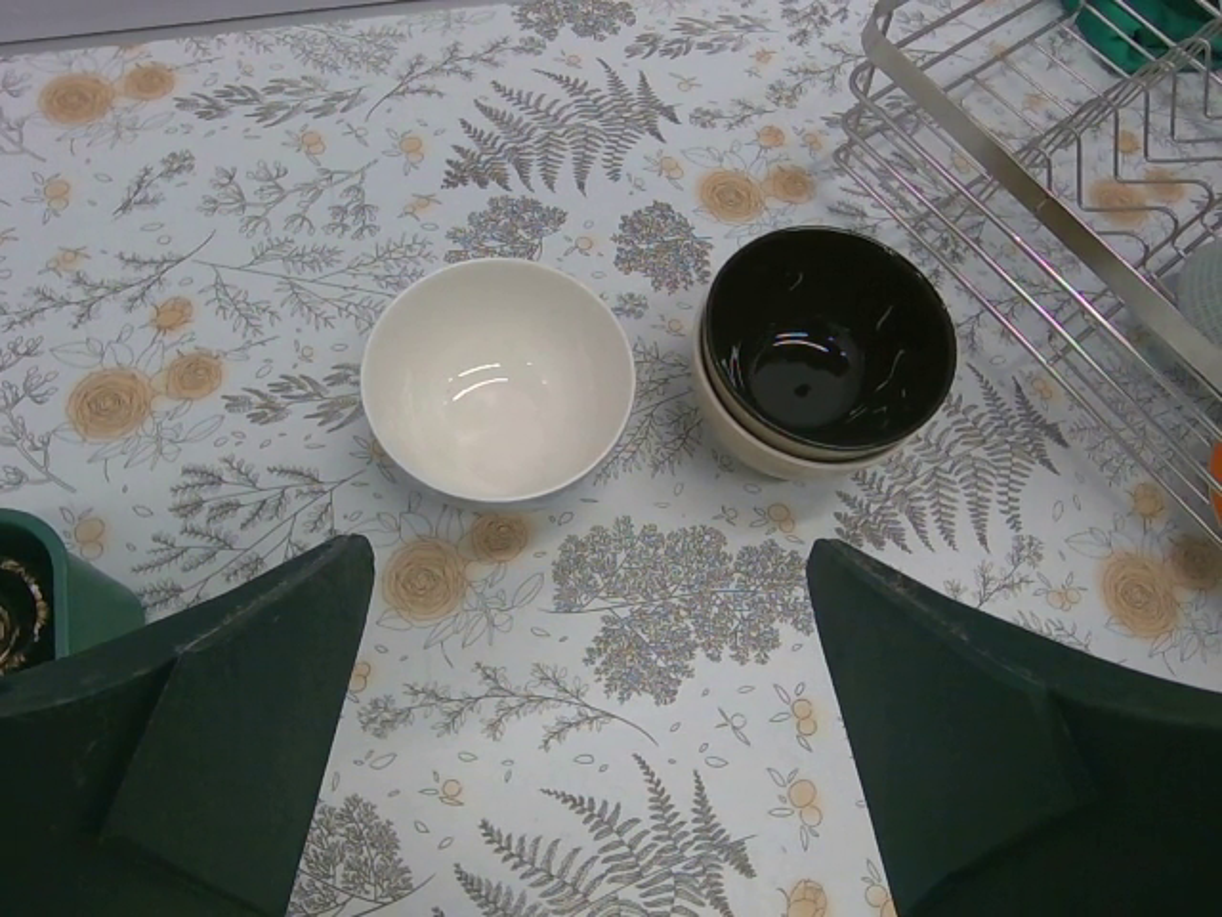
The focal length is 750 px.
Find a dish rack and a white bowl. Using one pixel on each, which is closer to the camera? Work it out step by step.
Dish rack: at (1089, 237), depth ≈ 32.7 cm
White bowl: at (499, 373), depth ≈ 36.9 cm
Comparison: 32.7 < 36.9
Closer: dish rack
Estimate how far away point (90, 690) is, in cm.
7.3
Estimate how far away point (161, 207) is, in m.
0.410
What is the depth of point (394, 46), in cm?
46.9
